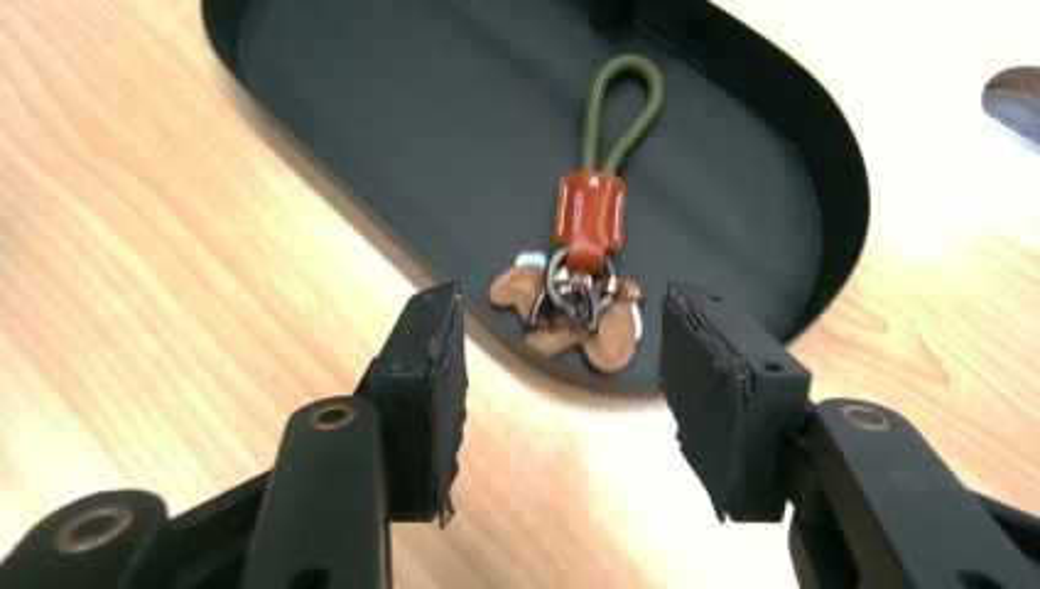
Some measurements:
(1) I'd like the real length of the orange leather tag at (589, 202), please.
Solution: approx. 1.5 inches
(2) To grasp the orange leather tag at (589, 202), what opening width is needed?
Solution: approx. 1.0 inches
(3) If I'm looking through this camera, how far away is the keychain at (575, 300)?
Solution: approx. 7.7 inches
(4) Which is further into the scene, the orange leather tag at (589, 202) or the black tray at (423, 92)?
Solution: the black tray
